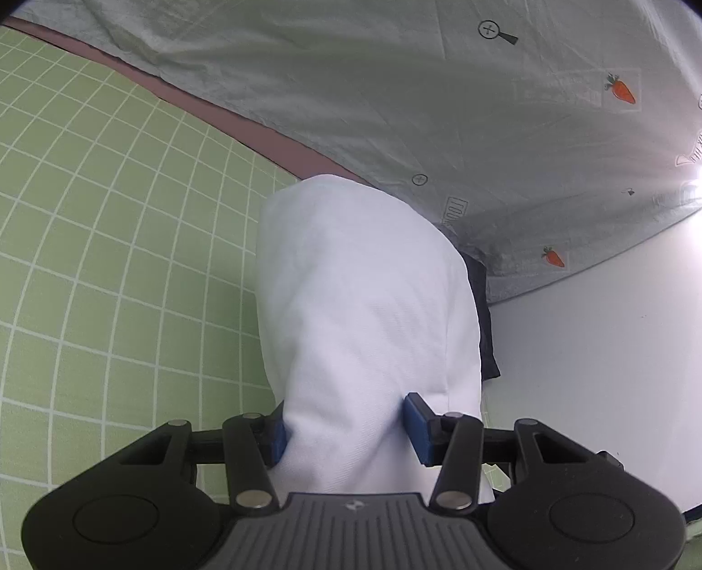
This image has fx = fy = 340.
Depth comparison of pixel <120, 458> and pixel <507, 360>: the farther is pixel <507, 360>.
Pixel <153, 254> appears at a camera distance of 0.240 m.
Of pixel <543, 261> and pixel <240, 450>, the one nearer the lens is pixel <240, 450>.
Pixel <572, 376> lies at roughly 0.621 m from the camera.
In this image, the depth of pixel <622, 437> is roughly 0.486 m.
